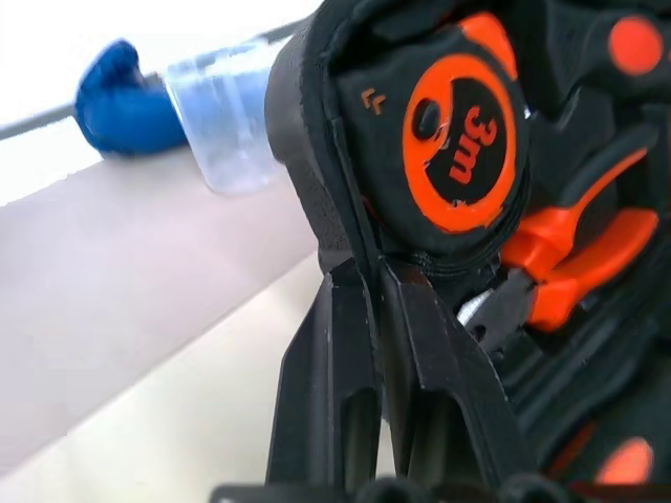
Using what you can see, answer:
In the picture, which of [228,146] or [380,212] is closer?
[380,212]

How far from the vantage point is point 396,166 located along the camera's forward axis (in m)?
0.09

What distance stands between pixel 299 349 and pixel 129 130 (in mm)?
440

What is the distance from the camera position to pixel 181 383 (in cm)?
20.1

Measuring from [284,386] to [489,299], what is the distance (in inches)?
3.10

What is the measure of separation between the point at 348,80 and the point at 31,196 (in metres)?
0.47

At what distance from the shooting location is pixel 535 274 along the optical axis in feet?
0.43

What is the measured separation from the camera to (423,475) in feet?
0.21

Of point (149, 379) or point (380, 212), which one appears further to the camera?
point (149, 379)

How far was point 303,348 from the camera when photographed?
0.218 feet

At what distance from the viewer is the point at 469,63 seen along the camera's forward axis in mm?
99

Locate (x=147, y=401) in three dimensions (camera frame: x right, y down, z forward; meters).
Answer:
(-0.090, 0.072, 0.197)

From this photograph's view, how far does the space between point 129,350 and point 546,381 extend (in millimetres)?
207

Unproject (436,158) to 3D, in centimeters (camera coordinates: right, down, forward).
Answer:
(2.4, -2.2, 9.7)

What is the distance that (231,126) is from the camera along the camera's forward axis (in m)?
0.33

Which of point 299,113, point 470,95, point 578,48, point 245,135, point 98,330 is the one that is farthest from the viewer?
point 245,135

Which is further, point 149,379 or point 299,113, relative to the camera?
point 149,379

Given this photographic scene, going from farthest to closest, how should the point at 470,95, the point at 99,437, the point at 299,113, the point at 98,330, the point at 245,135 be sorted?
the point at 245,135
the point at 98,330
the point at 99,437
the point at 470,95
the point at 299,113

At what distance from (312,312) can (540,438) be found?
96 mm

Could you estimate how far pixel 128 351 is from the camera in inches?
8.98

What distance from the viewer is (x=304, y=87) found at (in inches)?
3.08

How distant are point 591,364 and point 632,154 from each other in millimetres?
75

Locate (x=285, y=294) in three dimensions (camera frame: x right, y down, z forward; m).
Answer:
(-0.028, 0.024, 0.234)
